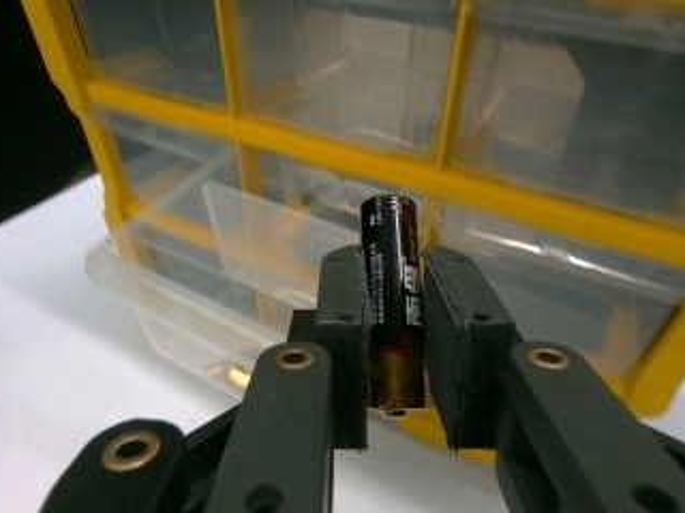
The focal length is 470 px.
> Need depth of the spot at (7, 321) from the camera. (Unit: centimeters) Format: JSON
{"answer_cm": 43.3}
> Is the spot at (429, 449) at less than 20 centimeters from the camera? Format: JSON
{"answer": false}
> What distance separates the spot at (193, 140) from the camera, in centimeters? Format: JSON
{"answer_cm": 28.3}
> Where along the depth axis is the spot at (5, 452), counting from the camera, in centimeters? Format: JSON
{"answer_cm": 33.7}
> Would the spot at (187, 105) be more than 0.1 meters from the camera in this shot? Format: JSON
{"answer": true}
